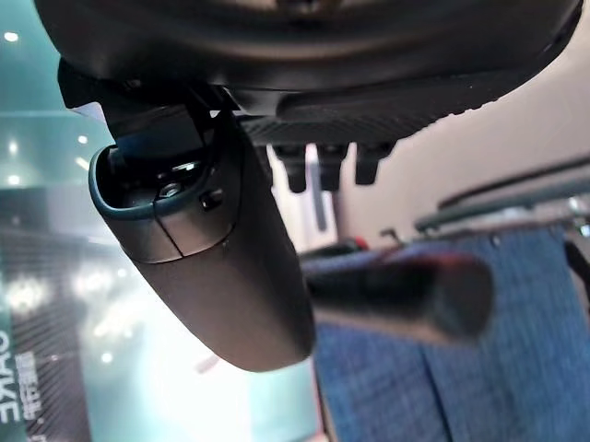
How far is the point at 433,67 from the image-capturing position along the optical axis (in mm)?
50

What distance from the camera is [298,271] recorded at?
84 mm

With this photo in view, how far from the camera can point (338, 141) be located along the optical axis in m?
0.09

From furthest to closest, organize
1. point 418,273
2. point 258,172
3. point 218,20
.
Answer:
point 418,273
point 258,172
point 218,20

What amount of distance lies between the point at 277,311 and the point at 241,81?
58 millimetres

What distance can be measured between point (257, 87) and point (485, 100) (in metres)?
0.05

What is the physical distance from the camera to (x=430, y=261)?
95 millimetres

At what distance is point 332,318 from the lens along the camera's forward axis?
4.86 inches

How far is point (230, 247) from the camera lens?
0.204ft

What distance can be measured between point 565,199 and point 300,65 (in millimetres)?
404

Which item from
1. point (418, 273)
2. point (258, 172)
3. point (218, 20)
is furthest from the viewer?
point (418, 273)

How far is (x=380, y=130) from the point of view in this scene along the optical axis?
0.255ft

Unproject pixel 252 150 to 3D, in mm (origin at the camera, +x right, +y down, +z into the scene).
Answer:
(-10, -19, 66)

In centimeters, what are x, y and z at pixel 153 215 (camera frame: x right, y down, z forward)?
(-2.7, -0.3, 5.4)

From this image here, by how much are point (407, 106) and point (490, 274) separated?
0.222 ft

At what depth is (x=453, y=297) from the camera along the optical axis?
8.9 centimetres

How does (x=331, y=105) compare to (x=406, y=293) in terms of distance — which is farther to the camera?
(x=406, y=293)

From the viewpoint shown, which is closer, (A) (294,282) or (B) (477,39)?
(B) (477,39)

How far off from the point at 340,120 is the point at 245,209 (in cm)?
3.3

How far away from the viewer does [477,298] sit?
0.09 metres

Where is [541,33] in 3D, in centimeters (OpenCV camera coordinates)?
(4.3, -3.4, 4.8)

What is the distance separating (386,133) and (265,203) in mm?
42

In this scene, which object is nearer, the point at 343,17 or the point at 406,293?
the point at 343,17
